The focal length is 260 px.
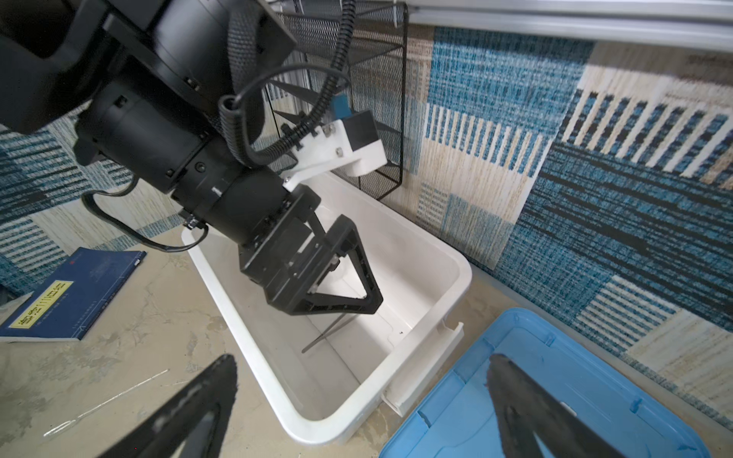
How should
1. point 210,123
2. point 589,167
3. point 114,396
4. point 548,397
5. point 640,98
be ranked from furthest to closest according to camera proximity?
point 114,396 → point 589,167 → point 640,98 → point 210,123 → point 548,397

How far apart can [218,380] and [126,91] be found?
5.68 inches

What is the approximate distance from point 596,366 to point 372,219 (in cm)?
37.4

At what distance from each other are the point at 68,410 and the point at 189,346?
0.500 ft

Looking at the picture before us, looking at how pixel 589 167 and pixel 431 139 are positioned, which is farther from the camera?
pixel 431 139

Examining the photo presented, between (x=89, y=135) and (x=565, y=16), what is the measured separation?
0.407m

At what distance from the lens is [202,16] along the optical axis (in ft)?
0.385

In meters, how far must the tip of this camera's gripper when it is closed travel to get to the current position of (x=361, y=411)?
0.136

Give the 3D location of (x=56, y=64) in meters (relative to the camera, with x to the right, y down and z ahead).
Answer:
(-0.133, -0.065, 0.111)

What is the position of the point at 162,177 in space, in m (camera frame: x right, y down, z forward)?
(-0.115, -0.026, 0.148)

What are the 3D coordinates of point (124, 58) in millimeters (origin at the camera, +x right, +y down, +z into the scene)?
(-120, -79, 130)

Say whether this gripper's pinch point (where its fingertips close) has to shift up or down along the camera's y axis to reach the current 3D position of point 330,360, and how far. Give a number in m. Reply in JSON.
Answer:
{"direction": "down", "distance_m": 0.139}

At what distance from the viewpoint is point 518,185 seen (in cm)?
41.7

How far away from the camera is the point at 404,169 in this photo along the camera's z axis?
0.587 m

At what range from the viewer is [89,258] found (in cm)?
53.3

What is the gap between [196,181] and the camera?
0.153 metres

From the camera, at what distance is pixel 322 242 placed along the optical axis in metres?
0.160

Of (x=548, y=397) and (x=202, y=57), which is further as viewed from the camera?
(x=202, y=57)

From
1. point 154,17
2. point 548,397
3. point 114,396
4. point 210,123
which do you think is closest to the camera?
point 548,397

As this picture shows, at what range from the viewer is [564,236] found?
15.52 inches

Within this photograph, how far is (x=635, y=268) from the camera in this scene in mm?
346

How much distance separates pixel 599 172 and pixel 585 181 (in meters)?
0.018

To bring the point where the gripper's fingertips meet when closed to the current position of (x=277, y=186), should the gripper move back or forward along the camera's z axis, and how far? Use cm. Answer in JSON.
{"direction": "forward", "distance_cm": 8.6}

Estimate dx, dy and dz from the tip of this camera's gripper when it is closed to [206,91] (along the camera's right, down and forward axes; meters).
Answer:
(-0.079, -0.115, 0.037)

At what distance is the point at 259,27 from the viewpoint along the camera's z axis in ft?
0.406

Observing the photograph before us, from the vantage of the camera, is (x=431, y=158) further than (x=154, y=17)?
Yes

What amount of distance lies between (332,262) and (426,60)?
41.9cm
